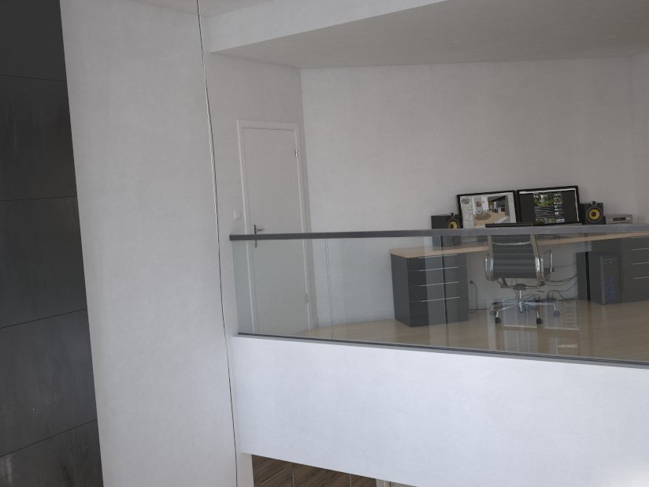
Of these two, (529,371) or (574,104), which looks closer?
(529,371)

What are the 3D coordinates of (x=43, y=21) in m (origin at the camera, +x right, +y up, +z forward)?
(-1.74, 1.38, 4.28)

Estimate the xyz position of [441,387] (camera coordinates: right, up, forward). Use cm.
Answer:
(86, -106, 517)

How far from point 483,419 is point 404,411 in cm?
62

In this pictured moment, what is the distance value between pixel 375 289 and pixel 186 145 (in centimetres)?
197

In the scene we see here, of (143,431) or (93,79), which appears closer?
(93,79)

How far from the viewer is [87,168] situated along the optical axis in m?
4.93

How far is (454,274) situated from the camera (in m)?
5.13

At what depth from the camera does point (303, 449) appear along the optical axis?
19.4 feet

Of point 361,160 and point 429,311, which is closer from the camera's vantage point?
point 429,311

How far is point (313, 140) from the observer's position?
7.27 meters

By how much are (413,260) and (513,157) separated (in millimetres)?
3054

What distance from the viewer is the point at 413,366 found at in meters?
5.28

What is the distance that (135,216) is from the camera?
5.31 metres

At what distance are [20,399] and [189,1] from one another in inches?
126

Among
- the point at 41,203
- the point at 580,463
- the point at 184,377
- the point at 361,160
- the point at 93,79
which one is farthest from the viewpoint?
the point at 361,160

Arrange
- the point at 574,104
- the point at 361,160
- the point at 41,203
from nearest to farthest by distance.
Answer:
the point at 41,203, the point at 361,160, the point at 574,104

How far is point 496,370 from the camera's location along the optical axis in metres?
4.93

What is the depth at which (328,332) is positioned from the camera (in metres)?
5.78

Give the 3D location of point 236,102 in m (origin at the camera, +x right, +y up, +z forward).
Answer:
(-0.80, 1.28, 6.33)

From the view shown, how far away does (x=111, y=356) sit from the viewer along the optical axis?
5106 mm

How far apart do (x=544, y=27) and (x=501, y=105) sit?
1.71m

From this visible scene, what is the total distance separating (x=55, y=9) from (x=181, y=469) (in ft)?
11.9
